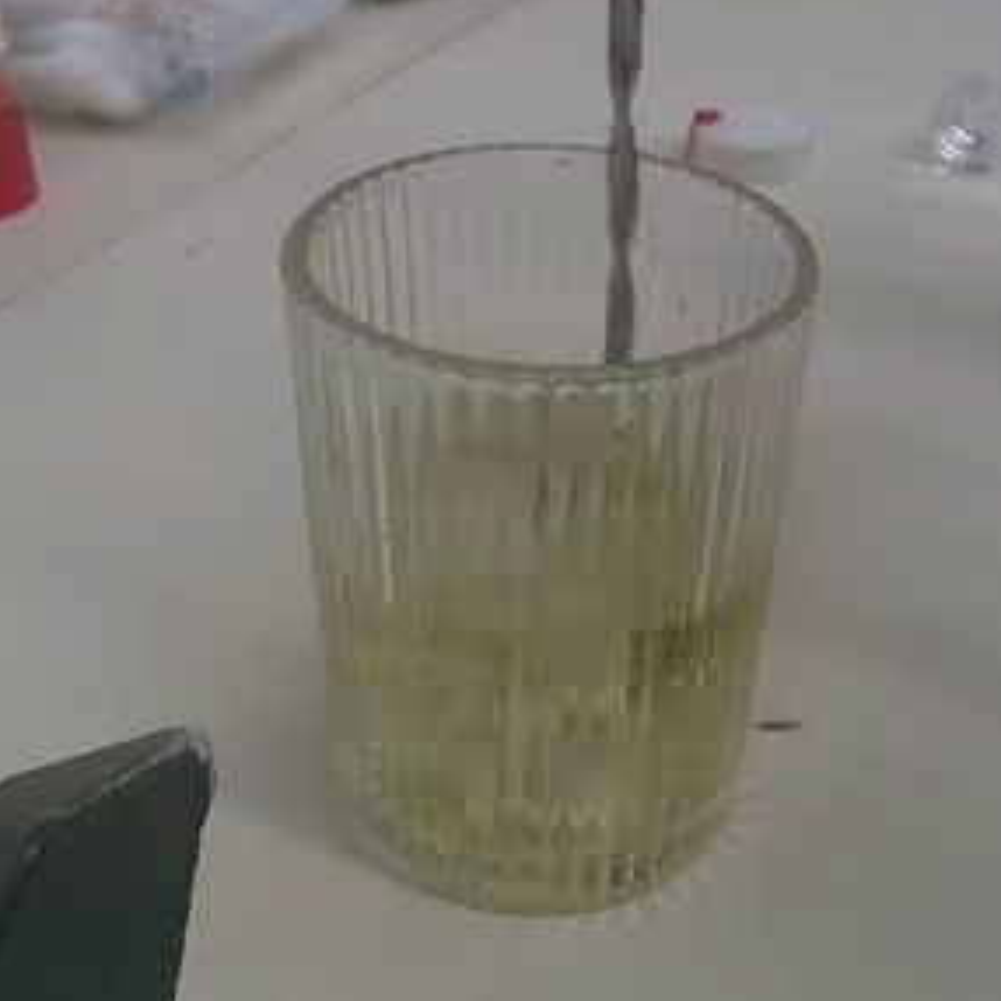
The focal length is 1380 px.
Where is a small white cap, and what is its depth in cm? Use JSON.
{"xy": [764, 148], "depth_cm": 41.1}
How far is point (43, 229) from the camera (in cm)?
38.2
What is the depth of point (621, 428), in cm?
16.1
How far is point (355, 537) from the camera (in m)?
0.177
